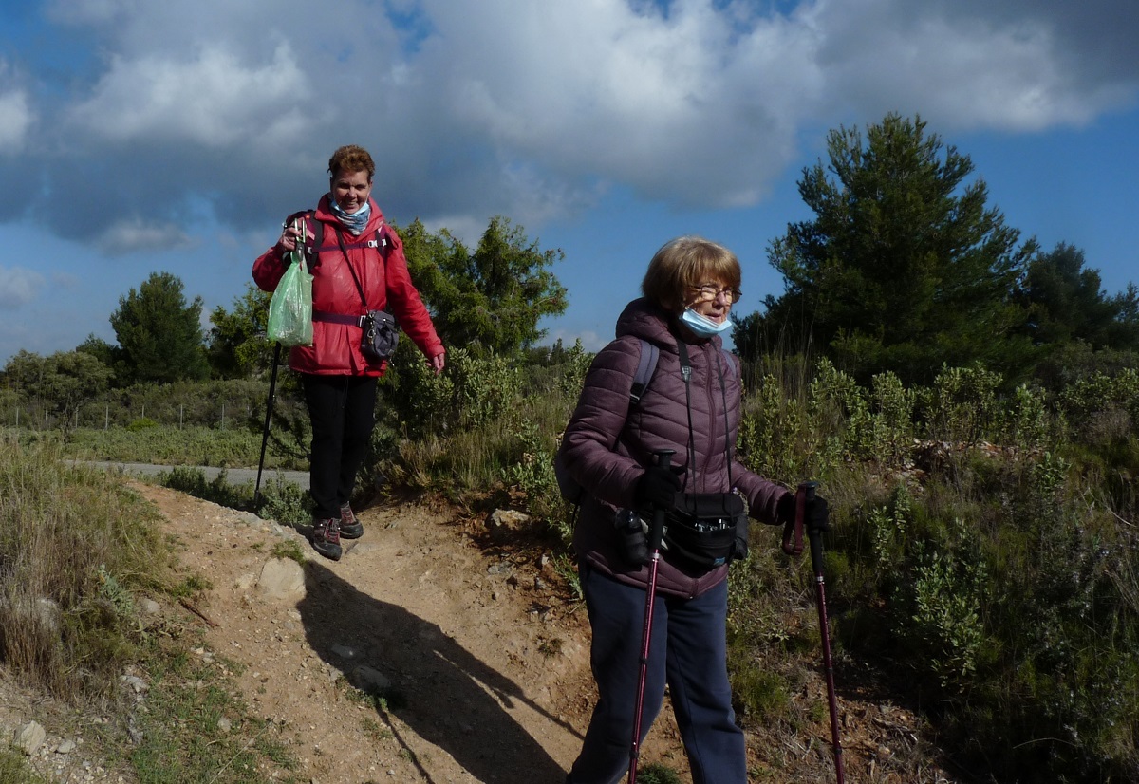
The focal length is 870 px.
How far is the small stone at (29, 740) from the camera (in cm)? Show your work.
Edges: (38, 723), (21, 749)
Physical size ≈ 11.2 cm
Apparent size = √((38 − 21)² + (749 − 723)²) = 31 px
Depth = focal length × physical size / apparent size = 870 × 11.2 / 31 = 314.3 cm
